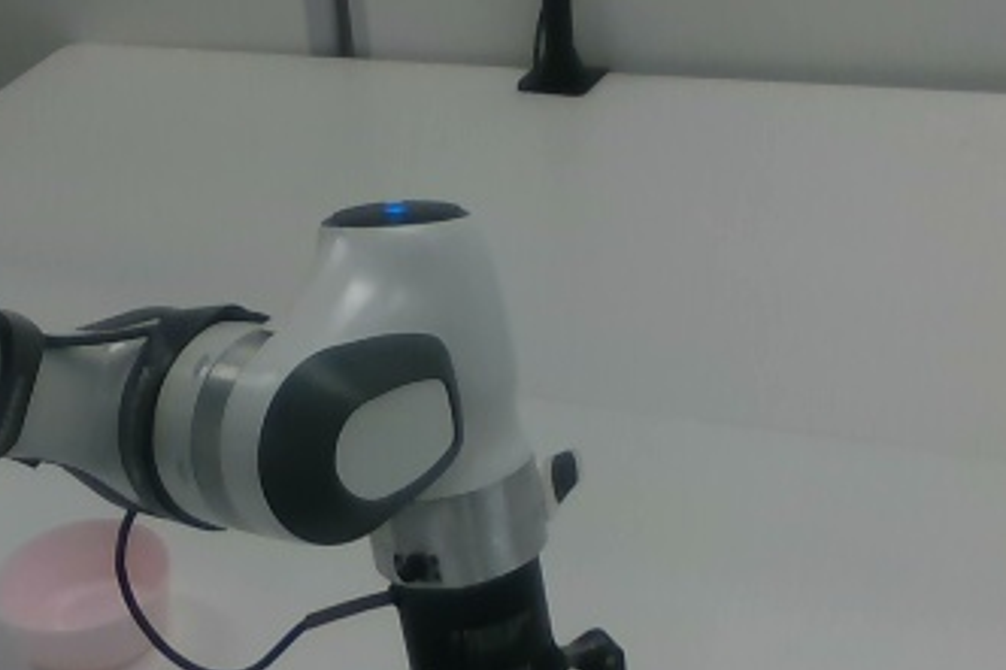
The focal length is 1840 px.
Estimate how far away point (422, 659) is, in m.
0.91
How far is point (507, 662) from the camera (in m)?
0.90
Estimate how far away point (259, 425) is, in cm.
77.1
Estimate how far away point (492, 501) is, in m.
0.86
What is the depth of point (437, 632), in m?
0.89
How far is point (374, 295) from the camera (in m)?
0.81
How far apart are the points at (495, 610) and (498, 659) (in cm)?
2.5
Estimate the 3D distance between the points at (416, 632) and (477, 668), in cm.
3.5
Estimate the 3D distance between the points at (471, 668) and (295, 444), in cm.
18.6
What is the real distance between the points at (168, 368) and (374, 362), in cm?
9.7
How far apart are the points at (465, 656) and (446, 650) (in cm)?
0.9
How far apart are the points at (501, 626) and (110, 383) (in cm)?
22.3
